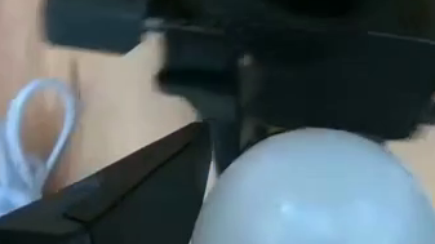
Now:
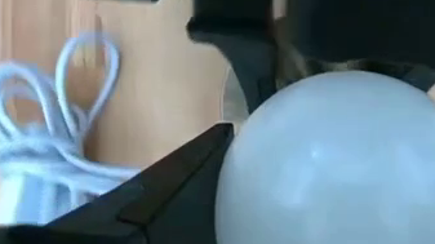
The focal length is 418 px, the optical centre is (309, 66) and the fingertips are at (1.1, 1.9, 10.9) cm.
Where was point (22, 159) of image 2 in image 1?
out of view
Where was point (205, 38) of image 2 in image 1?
[175, 90]
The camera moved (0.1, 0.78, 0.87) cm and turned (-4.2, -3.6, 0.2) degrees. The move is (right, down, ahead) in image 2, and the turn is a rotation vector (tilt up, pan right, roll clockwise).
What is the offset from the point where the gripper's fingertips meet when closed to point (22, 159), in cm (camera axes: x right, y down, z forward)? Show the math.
Match in image 1: out of view, so can't triangulate
Depth by eye: about 18.5 cm
Right of the camera = (x - centre x) * depth / focal length = (22 - 309) * 18.5 / 418 = -12.7 cm
Down from the camera = (y - centre y) * depth / focal length = (159 - 66) * 18.5 / 418 = 4.1 cm
From the fingertips = (right, down, depth) - fingertips = (-12.7, 4.1, 18.5) - (1.1, 1.9, 10.9) = (-13.8, 2.2, 7.6) cm
Between the fingers? no
